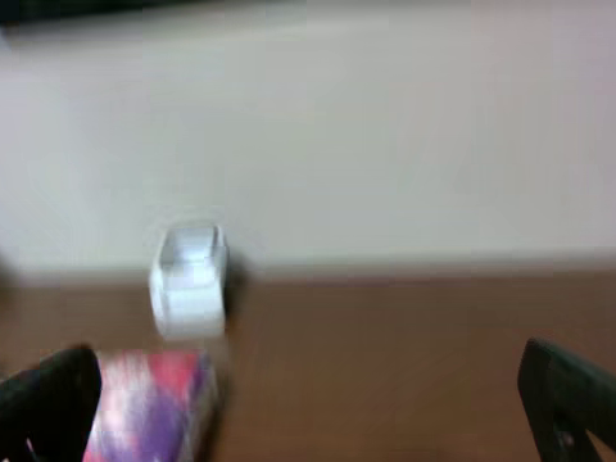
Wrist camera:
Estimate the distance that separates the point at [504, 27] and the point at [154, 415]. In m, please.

0.560 metres

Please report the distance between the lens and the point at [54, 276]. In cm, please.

70.1 centimetres

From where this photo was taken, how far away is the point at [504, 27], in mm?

504 millimetres

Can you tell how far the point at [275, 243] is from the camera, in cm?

64.6 centimetres

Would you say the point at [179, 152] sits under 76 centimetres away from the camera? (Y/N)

Y

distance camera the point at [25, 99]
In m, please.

0.590 metres

